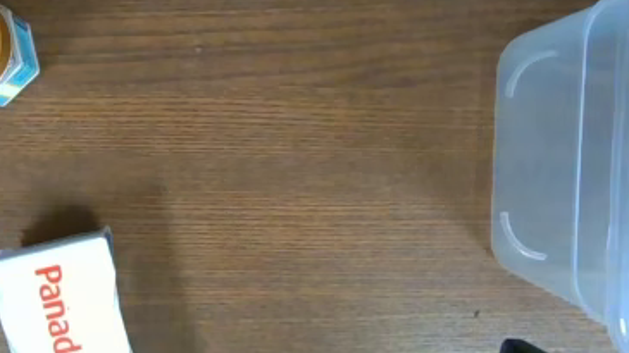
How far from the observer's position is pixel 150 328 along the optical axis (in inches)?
9.93

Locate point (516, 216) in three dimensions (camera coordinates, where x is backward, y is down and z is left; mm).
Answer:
(-277, 18, -92)

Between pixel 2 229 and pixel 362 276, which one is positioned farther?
pixel 362 276

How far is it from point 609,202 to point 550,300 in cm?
11.4

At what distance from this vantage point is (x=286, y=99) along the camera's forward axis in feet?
0.85

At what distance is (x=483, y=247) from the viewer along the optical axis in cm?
28.4

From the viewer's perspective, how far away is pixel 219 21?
9.87 inches

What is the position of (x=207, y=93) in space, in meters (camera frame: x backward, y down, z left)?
(-0.251, -0.038, 0.049)

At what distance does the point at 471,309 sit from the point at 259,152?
12.8 centimetres

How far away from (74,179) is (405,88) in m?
0.16

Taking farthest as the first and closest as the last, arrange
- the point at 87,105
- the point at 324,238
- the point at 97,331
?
the point at 324,238 → the point at 87,105 → the point at 97,331

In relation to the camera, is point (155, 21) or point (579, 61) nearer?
point (579, 61)

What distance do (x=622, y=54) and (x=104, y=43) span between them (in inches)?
7.73

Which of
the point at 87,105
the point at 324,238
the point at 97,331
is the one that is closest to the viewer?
the point at 97,331

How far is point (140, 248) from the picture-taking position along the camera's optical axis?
24.9 cm

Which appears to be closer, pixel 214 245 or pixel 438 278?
pixel 214 245

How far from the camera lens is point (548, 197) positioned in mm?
245

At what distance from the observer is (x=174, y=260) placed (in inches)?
9.95

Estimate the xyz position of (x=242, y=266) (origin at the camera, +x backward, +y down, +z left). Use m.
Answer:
(-0.260, 0.042, 0.034)

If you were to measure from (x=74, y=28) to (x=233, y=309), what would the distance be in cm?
14.8

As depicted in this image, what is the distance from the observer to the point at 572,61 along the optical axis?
22.5 cm

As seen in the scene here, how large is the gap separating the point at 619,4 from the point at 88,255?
20.6 cm

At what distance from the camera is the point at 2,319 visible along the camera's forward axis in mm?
208
